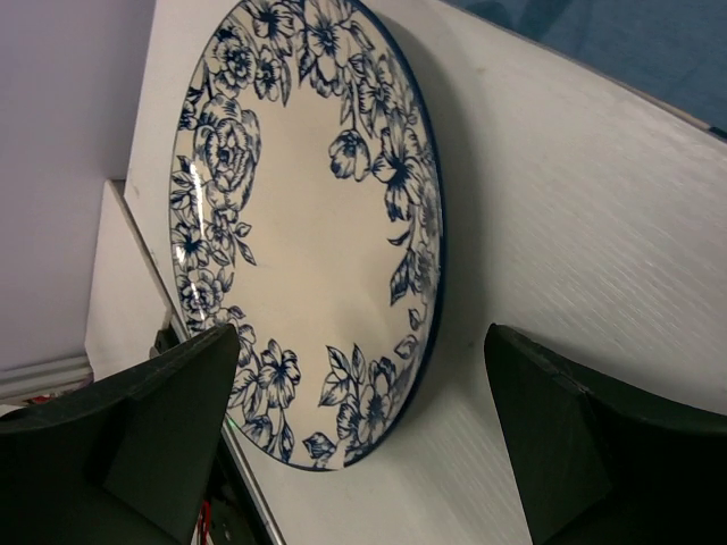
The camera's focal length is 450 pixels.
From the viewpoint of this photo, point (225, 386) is 13.6 centimeters away.
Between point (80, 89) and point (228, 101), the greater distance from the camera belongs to point (80, 89).
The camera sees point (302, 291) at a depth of 22.6 centimeters.
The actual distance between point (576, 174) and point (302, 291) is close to 14.0 centimeters.
